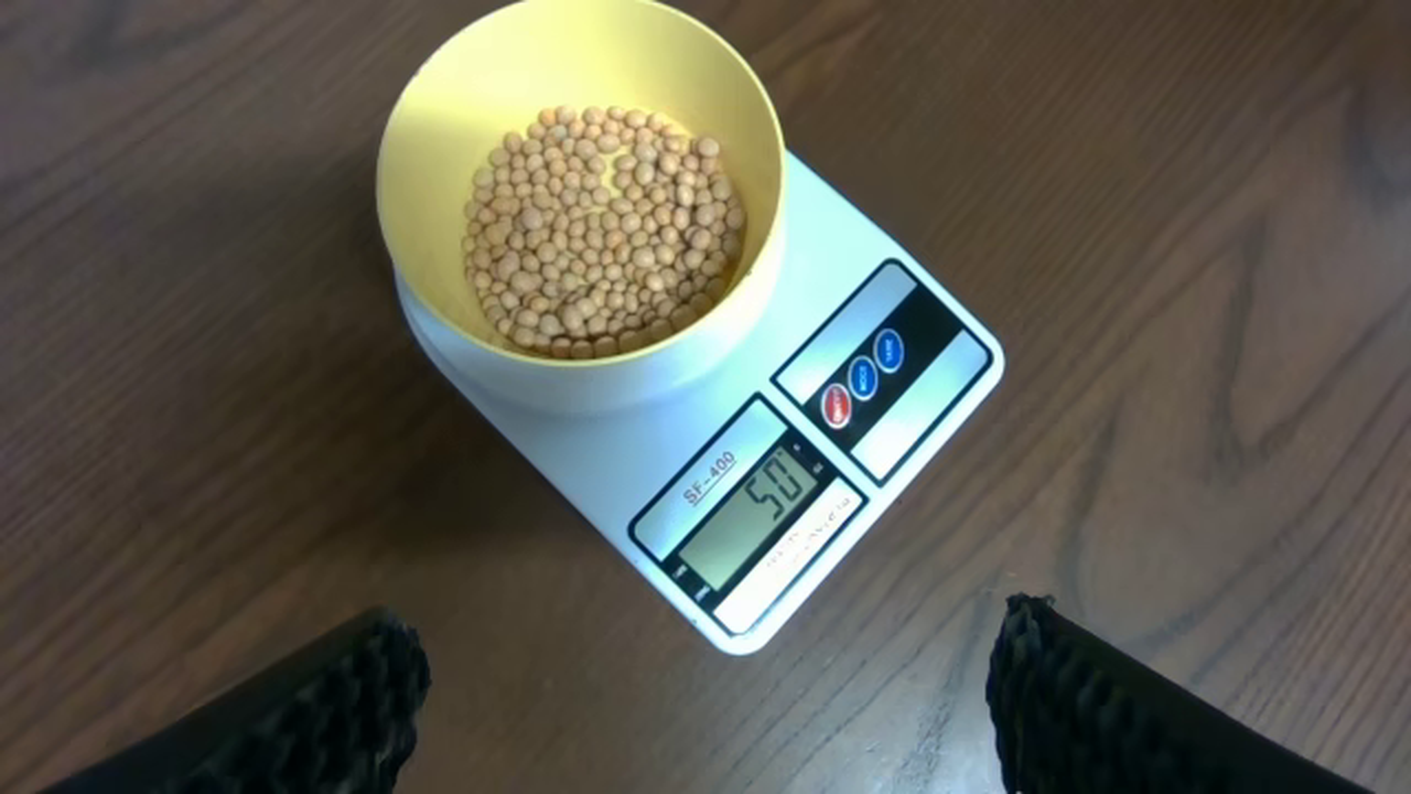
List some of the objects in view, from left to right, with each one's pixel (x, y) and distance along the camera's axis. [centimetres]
- yellow bowl: [492, 78], 23.5 cm
- white digital kitchen scale: [739, 488], 25.2 cm

